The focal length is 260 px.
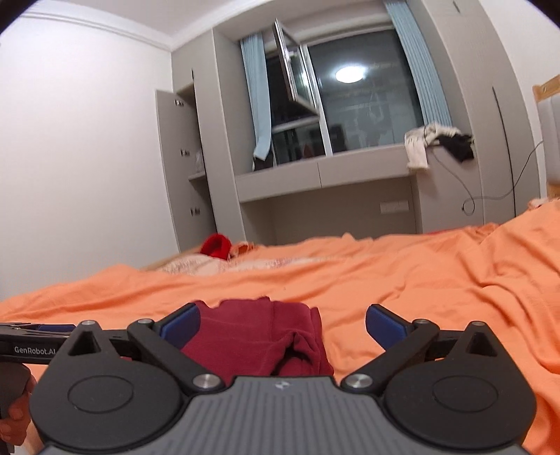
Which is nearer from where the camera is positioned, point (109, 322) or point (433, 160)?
point (109, 322)

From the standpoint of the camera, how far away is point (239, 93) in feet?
7.133

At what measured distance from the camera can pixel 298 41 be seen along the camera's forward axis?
2129mm

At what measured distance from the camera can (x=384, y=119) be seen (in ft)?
7.407

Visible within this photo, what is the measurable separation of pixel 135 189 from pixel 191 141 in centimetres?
82.7

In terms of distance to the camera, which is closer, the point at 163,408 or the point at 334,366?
the point at 163,408

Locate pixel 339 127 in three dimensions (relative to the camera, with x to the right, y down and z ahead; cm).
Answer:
(55.8, -118.1, 241.5)

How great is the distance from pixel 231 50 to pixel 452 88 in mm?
2084

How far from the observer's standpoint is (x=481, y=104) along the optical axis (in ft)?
3.950

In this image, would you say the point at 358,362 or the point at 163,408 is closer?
the point at 163,408

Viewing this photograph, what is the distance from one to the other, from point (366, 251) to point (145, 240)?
1649 millimetres

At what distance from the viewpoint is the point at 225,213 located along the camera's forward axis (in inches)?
84.82

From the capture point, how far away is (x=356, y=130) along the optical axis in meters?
2.373

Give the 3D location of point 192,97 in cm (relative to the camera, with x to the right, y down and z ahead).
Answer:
(-94.2, -150.2, 224.5)

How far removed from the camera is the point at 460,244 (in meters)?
0.497

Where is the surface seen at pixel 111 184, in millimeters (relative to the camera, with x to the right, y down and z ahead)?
(-1279, -444, 1581)

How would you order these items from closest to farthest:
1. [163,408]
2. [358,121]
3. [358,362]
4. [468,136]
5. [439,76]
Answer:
[163,408]
[358,362]
[468,136]
[439,76]
[358,121]

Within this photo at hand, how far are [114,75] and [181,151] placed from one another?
1.010 metres

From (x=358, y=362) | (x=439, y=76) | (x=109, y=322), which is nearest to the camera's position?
(x=358, y=362)

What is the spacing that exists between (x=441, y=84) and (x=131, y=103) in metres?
2.618

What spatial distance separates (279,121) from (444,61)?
1.725m

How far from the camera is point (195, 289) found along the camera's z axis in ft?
2.082

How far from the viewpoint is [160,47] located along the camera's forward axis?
1855mm
